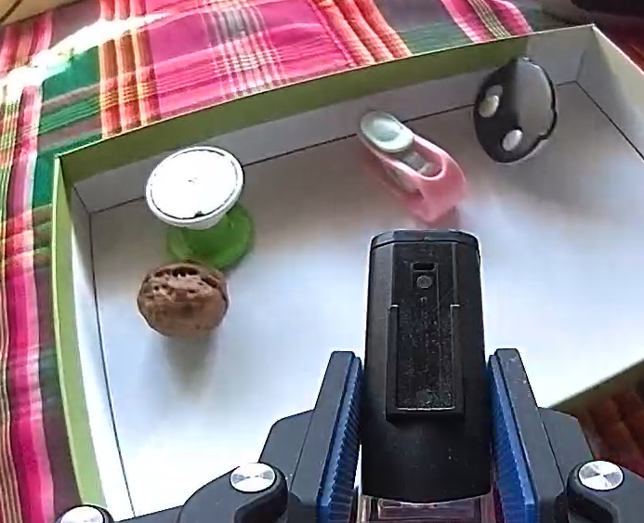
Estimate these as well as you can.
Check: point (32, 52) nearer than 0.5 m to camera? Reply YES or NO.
YES
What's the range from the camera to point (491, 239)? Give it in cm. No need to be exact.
21 cm
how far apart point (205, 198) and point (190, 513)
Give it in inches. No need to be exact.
5 in
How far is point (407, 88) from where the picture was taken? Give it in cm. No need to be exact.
23 cm
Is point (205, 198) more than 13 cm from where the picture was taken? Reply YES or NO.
YES
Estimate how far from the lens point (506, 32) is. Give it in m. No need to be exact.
0.29 m
